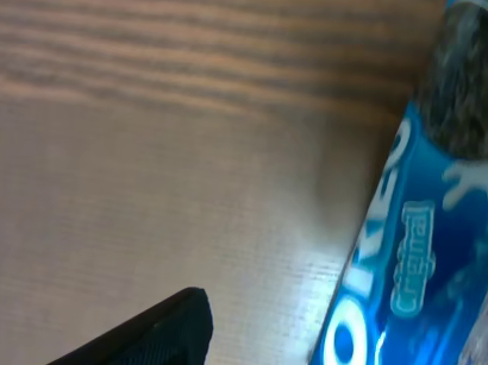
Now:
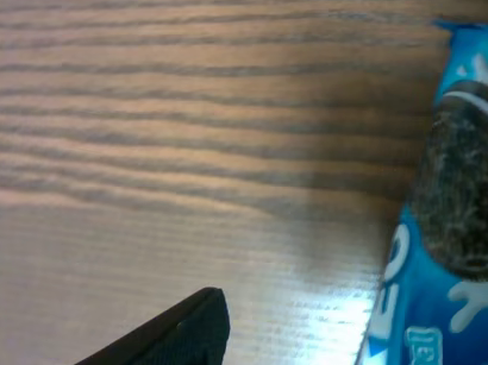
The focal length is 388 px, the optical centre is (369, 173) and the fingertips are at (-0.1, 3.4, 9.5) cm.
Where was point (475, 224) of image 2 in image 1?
[472, 113]
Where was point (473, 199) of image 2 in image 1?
[471, 91]
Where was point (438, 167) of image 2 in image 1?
[443, 63]
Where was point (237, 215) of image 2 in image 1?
[246, 119]
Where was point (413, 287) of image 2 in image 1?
[411, 168]
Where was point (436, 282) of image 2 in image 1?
[432, 163]
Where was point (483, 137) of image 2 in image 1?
[487, 36]
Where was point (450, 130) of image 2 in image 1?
[457, 30]
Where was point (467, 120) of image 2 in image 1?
[473, 21]
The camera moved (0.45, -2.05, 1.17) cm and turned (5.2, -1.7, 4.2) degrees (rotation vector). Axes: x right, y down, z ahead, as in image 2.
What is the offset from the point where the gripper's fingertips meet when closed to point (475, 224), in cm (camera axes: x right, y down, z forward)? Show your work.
In image 1: (472, 113)
Lens distortion: small
Corrected for the turn = (472, 113) rotated by (-5.2, 1.7, -4.2) degrees = (480, 141)
Shift in y = 141 - 224 = -83 px
Pixels from centre = 141 - 173 = -32 px
Depth = (focal length * move down - pixels from centre * move ahead) / shift = (388 * (-2.05) - (-32) * 1.17) / (-83) = (-795.4 - (-37.44)) / (-83) = -757.96 / (-83) = 9.1 cm
Right of the camera = (x - centre x) * depth / focal length = (475 - 369) * 9.1 / 388 = 2.5 cm
Down from the camera = (y - centre y) * depth / focal length = (224 - 173) * 9.1 / 388 = 1.2 cm
From the fingertips = (right, down, depth) - fingertips = (2.5, 1.2, 9.1) - (-0.1, 3.4, 9.5) = (2.6, -2.2, -0.4) cm
If I closed now, would that point be between the fingertips? no
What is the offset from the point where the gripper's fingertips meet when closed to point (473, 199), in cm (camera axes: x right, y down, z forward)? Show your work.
In image 1: (471, 91)
Lens distortion: small
Corrected for the turn = (471, 91) rotated by (-5.2, 1.7, -4.2) degrees = (477, 119)
Shift in y = 119 - 199 = -80 px
Pixels from centre = 119 - 173 = -54 px
Depth = (focal length * move down - pixels from centre * move ahead) / shift = (388 * (-2.05) - (-54) * 1.17) / (-80) = (-795.4 - (-63.18)) / (-80) = -732.22 / (-80) = 9.2 cm
Right of the camera = (x - centre x) * depth / focal length = (473 - 369) * 9.2 / 388 = 2.5 cm
Down from the camera = (y - centre y) * depth / focal length = (199 - 173) * 9.2 / 388 = 0.6 cm
From the fingertips = (right, down, depth) - fingertips = (2.5, 0.6, 9.2) - (-0.1, 3.4, 9.5) = (2.6, -2.8, -0.3) cm
If I closed now, would that point be between the fingertips? no
